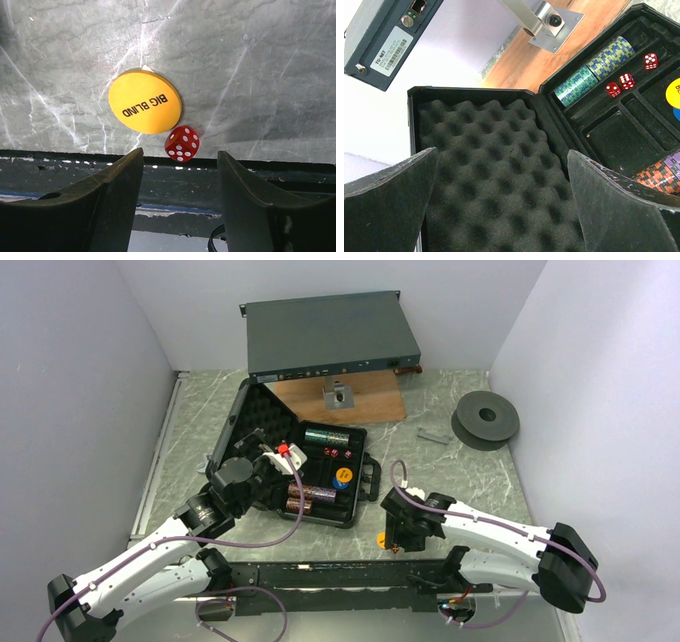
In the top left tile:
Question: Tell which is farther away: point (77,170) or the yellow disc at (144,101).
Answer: Point (77,170)

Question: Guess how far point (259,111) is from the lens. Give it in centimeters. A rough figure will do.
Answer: Around 14 centimeters

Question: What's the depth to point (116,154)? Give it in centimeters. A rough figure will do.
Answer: Around 20 centimeters

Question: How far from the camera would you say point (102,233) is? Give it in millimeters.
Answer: Around 85 millimeters

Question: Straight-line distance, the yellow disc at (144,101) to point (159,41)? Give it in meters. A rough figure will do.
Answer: Around 0.04 meters

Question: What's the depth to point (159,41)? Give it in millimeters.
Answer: Around 123 millimeters

